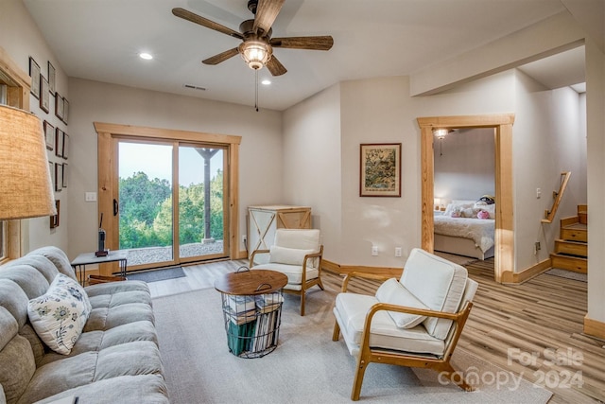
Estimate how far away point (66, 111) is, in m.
3.690
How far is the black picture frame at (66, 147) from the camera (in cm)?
366.9
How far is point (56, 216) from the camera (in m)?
3.221
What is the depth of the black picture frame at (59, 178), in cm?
333.6
